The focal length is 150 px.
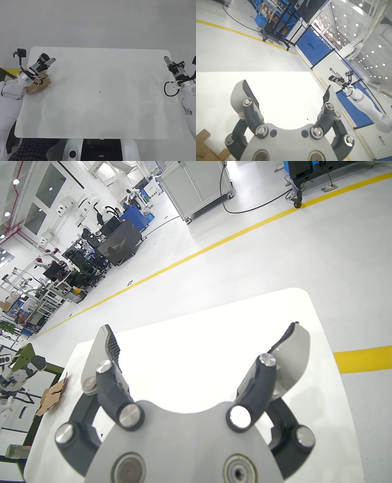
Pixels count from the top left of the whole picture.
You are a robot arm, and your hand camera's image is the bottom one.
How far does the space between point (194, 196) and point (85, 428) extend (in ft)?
10.073

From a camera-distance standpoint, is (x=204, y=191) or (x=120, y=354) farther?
(x=204, y=191)

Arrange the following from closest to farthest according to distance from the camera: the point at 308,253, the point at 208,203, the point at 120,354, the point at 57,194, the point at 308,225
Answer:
the point at 120,354, the point at 308,253, the point at 308,225, the point at 208,203, the point at 57,194

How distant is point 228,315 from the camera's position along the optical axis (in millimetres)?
344

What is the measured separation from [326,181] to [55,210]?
573.4cm

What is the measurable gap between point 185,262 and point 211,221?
0.940 meters

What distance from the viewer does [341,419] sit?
157 mm

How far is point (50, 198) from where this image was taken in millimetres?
3411

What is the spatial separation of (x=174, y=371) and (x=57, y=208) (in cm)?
535.4

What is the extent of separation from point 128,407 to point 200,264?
1795 mm

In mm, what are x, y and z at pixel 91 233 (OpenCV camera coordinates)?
(-1663, -1284, 2265)

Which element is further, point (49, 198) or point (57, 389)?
point (49, 198)

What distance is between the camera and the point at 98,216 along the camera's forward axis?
2142mm

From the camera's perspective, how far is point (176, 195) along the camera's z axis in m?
2.308

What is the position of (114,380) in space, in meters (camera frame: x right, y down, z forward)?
(-0.040, 0.035, 0.071)

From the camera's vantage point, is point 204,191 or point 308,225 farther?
point 204,191

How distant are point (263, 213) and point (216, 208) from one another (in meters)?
1.147

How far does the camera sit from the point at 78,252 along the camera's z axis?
7.876 feet

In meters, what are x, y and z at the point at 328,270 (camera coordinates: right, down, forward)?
(0.870, -0.274, 0.881)

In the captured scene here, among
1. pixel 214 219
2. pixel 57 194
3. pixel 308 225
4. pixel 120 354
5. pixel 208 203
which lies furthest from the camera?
pixel 57 194

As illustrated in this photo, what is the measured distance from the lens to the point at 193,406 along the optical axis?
0.273m

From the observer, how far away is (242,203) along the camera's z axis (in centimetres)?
209.3

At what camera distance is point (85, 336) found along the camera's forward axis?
6.461 ft
